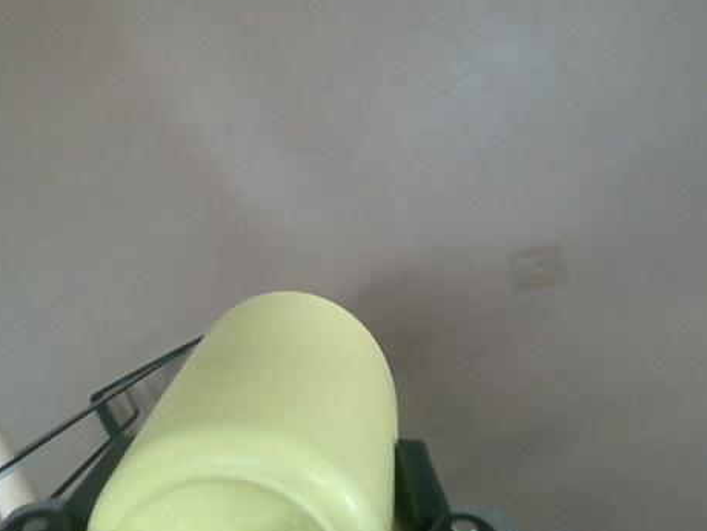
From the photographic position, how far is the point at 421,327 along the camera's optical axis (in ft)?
1.20

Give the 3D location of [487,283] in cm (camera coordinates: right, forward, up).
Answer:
(7.9, 35.7, -1.1)

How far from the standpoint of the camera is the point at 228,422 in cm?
11.9

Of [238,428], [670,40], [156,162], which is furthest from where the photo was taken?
[156,162]

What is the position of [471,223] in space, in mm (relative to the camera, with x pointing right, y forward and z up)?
(68, 354, 24)

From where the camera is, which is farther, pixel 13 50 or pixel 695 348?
pixel 13 50

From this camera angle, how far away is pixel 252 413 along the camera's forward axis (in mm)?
123

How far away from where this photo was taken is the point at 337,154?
358 mm

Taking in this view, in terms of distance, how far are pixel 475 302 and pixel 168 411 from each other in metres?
0.26

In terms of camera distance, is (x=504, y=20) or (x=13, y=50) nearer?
(x=504, y=20)

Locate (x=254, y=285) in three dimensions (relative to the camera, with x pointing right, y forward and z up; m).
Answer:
(-0.063, 0.374, -0.013)

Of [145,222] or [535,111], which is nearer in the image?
[535,111]

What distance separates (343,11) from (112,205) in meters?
0.19

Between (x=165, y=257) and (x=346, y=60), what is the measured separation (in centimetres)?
16.8

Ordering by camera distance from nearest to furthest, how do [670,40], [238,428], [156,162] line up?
[238,428], [670,40], [156,162]

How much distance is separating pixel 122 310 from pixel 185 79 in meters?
0.16

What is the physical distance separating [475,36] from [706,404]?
0.807 ft

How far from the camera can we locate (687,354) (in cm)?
34.8

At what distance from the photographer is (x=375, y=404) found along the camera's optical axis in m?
0.16

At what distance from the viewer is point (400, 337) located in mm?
367

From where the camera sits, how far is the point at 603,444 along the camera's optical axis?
360mm

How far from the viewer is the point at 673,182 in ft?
1.11

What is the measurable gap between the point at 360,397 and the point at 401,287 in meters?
0.22
